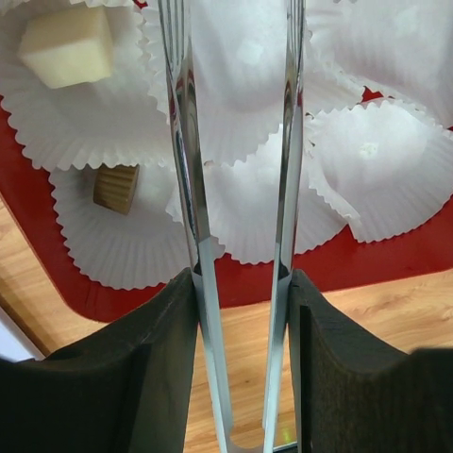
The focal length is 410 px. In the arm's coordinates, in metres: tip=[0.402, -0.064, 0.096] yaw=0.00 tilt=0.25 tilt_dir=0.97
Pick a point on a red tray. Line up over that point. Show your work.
Red tray: at (343, 264)
Where the gripper would land: (230, 186)
Offset right in the image ≈ 0.050 m
Offset up in the image ≈ -0.026 m
Image right, in the arm's axes = (cos(yaw), sin(yaw)) = (cos(0.00), sin(0.00)) = (1.000, 0.000)
Image up, in the arm's axes = (-sin(yaw), cos(yaw)) = (0.000, 1.000)
Move = offset right × image right + offset up × image up = 0.050 × (1.000, 0.000) + (-0.026) × (0.000, 1.000) = (0.050, -0.026) m
New position = tip + move = (0.402, -0.064) + (0.050, -0.026) = (0.452, -0.090) m
Length of the move = √(0.050² + (-0.026)²) = 0.056 m
Lined up to begin with (within 0.02 m)? 0.056 ≥ 0.02, so no
